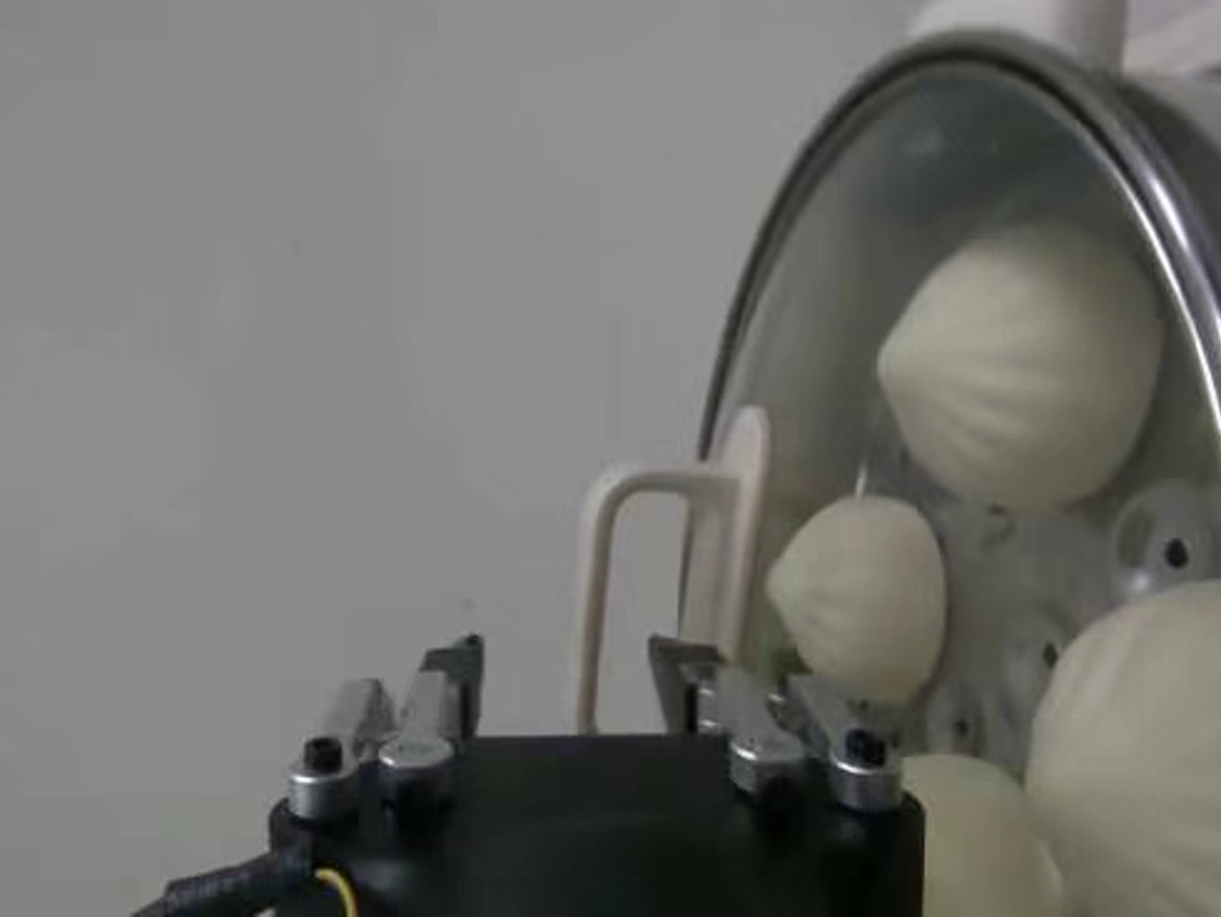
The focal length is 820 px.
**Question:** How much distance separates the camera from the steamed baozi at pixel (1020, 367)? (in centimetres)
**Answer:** About 21.0 centimetres.

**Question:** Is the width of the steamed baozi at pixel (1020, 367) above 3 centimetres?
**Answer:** Yes.

